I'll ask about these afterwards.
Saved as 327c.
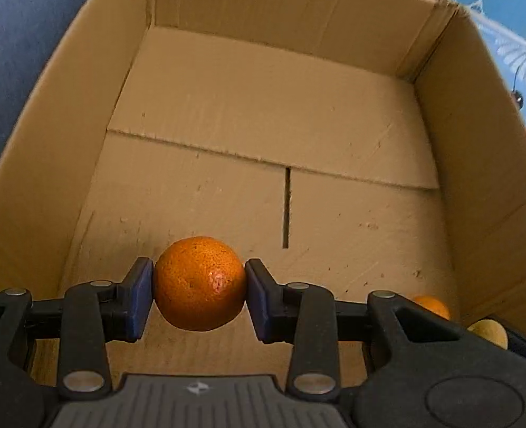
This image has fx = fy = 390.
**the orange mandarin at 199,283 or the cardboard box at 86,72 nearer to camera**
the orange mandarin

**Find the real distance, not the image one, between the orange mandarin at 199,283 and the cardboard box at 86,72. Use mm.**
approx. 147 mm

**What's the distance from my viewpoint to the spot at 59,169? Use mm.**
approx. 186 mm

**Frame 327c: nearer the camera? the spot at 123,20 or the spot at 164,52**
the spot at 123,20

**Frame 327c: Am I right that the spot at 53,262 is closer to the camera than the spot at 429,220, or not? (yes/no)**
yes

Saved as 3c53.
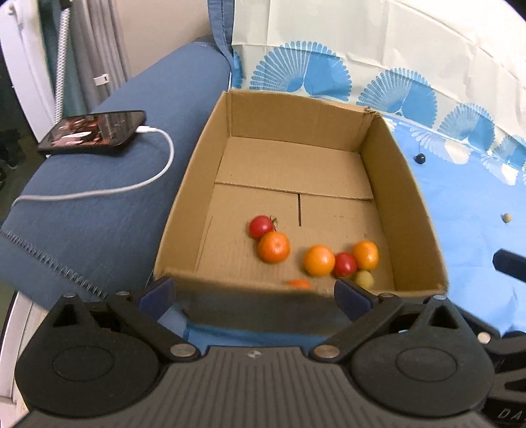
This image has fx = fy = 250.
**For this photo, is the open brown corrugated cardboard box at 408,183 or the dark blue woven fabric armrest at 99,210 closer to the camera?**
the dark blue woven fabric armrest

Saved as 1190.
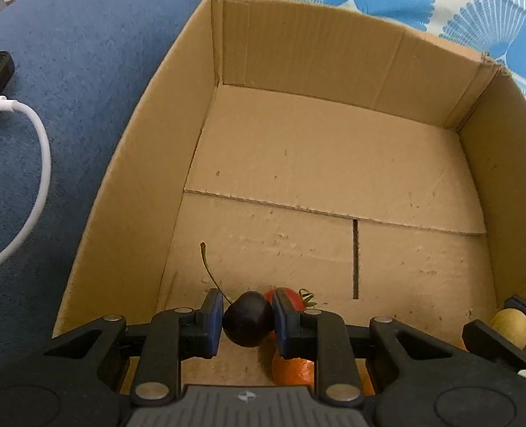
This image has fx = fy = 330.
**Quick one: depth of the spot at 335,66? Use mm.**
approx. 271 mm

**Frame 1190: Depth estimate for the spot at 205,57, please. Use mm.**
approx. 242 mm

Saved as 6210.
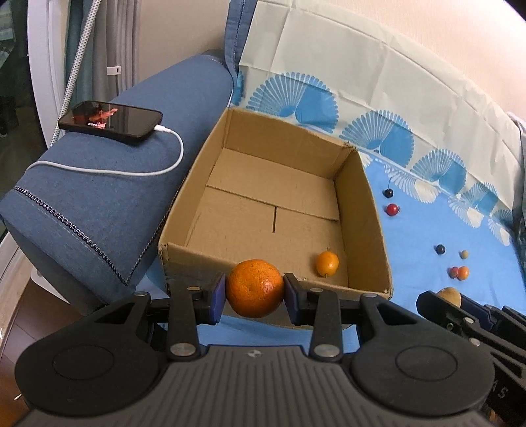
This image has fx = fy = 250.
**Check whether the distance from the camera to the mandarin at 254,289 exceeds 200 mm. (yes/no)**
no

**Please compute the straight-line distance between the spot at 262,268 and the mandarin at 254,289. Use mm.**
approx. 14 mm

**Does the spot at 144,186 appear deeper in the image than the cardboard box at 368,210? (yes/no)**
no

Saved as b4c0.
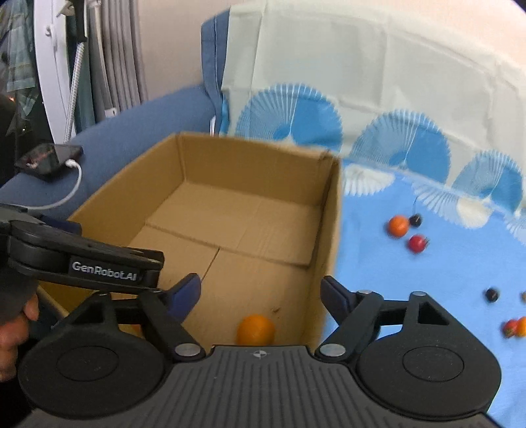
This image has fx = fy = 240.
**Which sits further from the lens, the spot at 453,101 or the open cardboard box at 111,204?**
the spot at 453,101

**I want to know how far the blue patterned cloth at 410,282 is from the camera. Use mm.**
approx. 317 mm

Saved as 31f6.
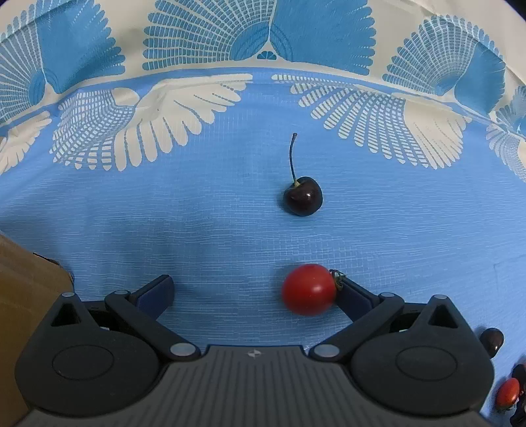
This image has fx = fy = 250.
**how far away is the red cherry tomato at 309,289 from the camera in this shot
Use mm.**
approx. 127 mm

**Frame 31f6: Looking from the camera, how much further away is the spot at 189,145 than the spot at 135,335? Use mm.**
approx. 123 mm

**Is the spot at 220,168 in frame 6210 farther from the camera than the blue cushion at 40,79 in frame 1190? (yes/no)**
yes

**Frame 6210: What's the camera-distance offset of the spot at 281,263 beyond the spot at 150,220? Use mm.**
approx. 73 mm

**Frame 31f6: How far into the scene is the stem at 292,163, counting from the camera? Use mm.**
approx. 186 mm

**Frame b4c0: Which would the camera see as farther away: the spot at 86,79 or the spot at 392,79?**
the spot at 86,79

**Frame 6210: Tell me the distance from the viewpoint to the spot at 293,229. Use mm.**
approx. 425 mm

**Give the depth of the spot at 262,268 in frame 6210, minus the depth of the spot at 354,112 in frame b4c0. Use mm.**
-369 mm

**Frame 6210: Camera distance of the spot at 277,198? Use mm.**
approx. 464 mm

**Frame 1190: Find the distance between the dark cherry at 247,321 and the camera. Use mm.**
approx. 133 mm

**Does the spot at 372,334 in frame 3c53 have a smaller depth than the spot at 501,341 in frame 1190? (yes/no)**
yes

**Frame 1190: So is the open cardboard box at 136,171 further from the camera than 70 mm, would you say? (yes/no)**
yes

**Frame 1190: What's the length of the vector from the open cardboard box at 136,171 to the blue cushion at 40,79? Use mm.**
approx. 83 mm

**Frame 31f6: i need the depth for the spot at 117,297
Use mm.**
approx. 85 mm

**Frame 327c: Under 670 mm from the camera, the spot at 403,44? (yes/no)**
yes

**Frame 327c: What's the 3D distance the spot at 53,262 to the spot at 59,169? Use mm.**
approx. 52 mm

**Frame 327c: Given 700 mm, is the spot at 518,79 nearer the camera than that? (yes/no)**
yes

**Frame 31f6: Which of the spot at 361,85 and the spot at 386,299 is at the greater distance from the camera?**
the spot at 361,85

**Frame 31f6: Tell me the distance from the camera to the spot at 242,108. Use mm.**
approx. 208 mm

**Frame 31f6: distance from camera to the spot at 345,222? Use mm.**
approx. 167 mm

